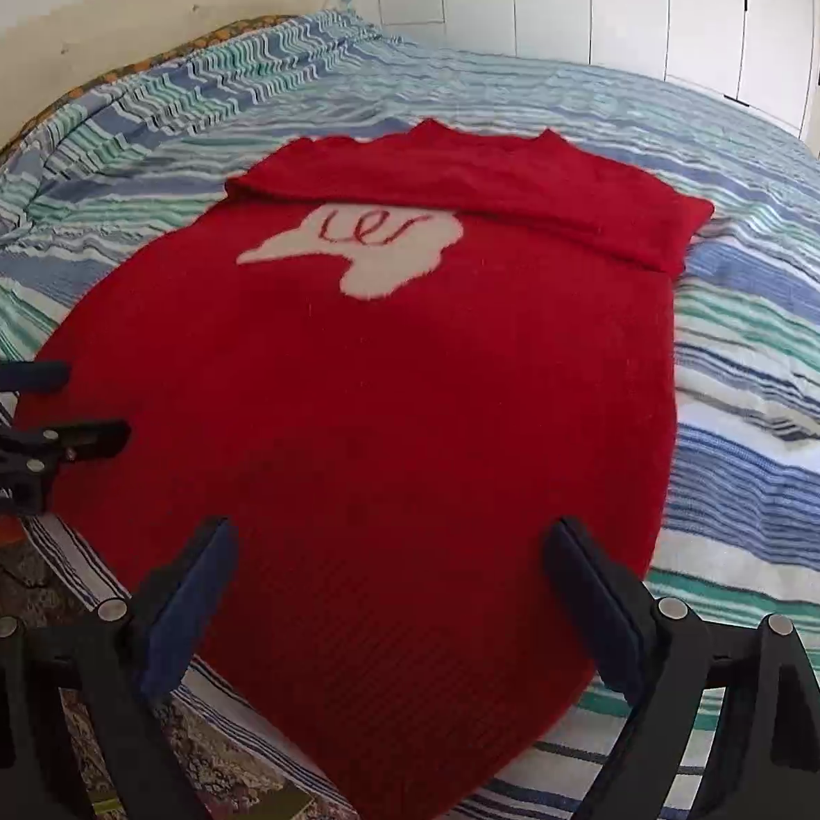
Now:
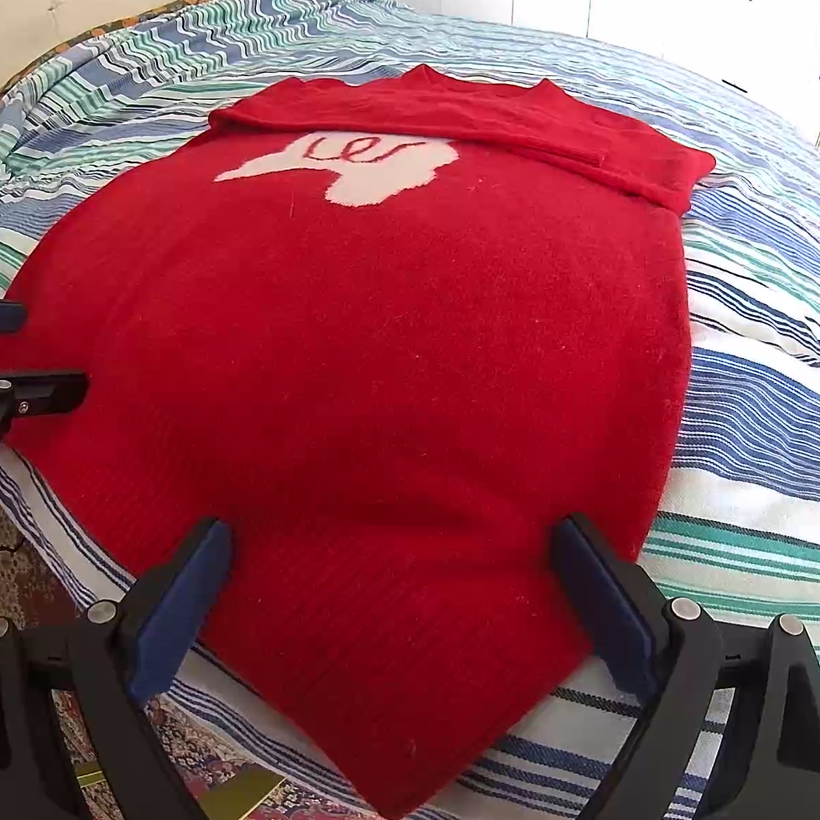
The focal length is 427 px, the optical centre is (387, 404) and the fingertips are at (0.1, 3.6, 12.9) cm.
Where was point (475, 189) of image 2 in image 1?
[479, 273]
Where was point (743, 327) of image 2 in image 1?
[728, 396]
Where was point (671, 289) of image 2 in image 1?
[660, 368]
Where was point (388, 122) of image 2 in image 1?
[396, 193]
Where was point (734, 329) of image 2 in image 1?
[718, 399]
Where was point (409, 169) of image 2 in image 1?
[417, 252]
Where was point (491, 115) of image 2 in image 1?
[495, 181]
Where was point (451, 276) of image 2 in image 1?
[456, 375]
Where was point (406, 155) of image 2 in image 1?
[414, 234]
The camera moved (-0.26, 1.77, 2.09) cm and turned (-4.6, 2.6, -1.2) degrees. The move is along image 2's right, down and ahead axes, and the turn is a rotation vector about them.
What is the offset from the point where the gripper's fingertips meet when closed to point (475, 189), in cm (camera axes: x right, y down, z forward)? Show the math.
Same point in image 1: (479, 273)
Lens distortion: too large to triangulate
Depth by eye ≈ 16.2 cm
Right of the camera ≈ 3.7 cm
Down from the camera ≈ -9.1 cm
Offset = (right, down, depth) − fingertips = (3.7, -9.1, 16.2) − (0.1, 3.6, 12.9) = (3.6, -12.7, 3.3) cm
If I closed now, would that point be between the fingertips? no
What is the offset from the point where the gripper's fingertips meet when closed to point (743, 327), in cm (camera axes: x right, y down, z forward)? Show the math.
Same point in image 1: (728, 396)
Lens distortion: too large to triangulate
Depth by eye ≈ 12.6 cm
Right of the camera ≈ 14.4 cm
Down from the camera ≈ -3.1 cm
Offset = (right, down, depth) − fingertips = (14.4, -3.1, 12.6) − (0.1, 3.6, 12.9) = (14.3, -6.7, -0.3) cm
If I closed now, would that point be between the fingertips? no
